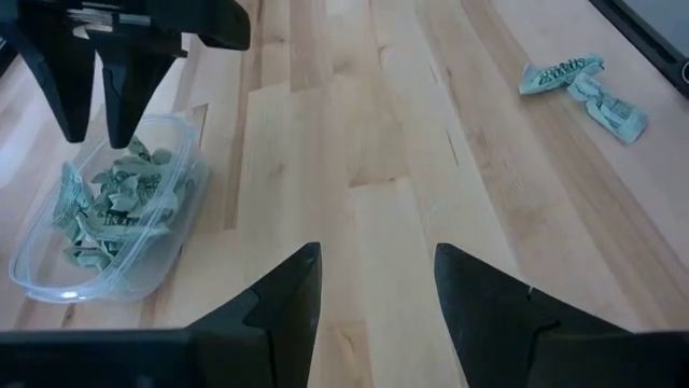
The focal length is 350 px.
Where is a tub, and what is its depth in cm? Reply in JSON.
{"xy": [163, 231], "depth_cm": 23.3}
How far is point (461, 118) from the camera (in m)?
0.263
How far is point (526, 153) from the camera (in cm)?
23.3
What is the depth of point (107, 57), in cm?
20.2
